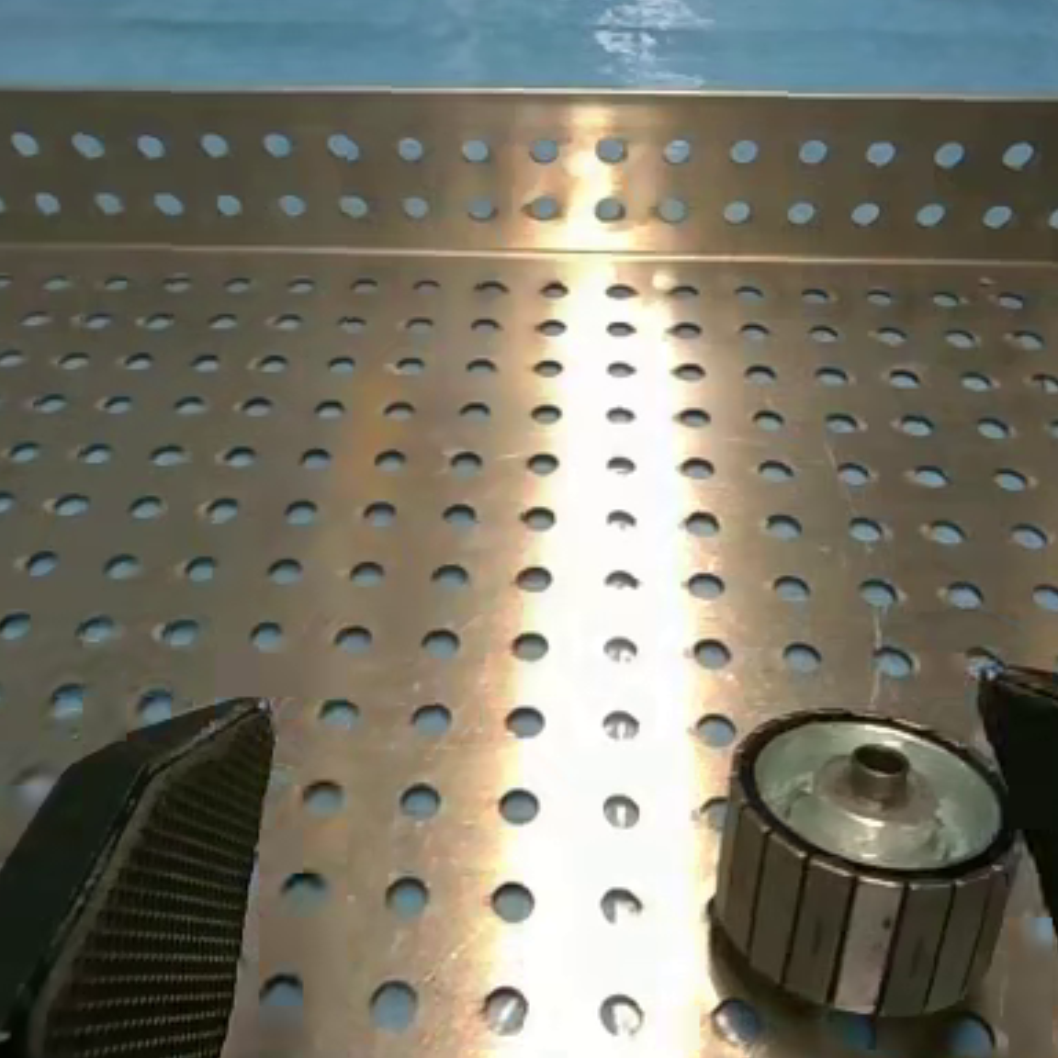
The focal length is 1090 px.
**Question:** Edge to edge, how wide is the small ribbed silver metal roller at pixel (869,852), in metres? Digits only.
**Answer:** 0.035

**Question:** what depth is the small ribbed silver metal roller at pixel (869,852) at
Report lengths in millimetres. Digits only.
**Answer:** 132

